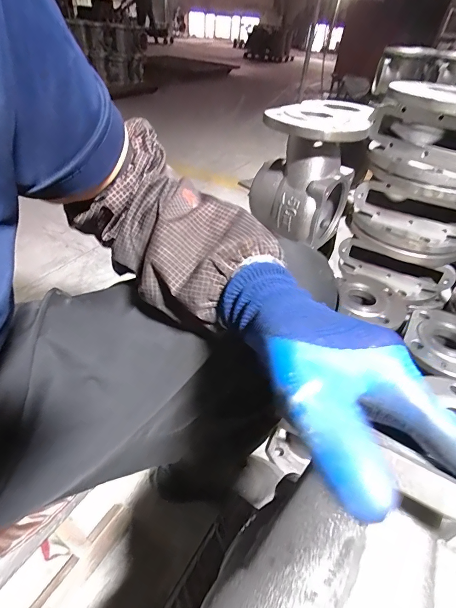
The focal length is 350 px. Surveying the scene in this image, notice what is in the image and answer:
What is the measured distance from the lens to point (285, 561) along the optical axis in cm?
18.5

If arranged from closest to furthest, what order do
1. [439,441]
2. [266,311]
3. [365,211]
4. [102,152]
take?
1. [439,441]
2. [266,311]
3. [102,152]
4. [365,211]

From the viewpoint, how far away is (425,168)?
0.57m

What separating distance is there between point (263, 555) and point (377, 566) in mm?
59

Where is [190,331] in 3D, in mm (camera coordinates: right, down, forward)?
(-33, 24, 301)

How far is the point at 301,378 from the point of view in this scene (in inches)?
6.59

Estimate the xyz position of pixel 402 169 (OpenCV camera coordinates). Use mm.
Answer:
(289, -221, 576)

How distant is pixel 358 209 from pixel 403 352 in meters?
0.57

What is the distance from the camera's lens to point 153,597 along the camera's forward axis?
0.51 m

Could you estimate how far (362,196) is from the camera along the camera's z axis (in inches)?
26.33

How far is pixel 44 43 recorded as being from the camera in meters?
0.19

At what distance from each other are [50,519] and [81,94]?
409 mm

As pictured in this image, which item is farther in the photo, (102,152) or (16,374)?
(16,374)

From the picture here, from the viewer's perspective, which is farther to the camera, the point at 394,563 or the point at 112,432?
the point at 112,432

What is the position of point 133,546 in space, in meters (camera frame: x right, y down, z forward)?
(-0.151, 0.389, 0.559)

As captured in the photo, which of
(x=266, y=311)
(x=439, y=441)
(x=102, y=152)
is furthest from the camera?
(x=102, y=152)

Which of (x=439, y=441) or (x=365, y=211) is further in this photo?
(x=365, y=211)

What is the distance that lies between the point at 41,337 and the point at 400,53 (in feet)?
6.20

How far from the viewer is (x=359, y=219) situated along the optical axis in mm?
680

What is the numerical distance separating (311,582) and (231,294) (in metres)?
0.16

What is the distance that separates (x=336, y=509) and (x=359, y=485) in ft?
0.24

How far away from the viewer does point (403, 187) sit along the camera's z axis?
1.952 feet

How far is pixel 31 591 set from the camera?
499 mm
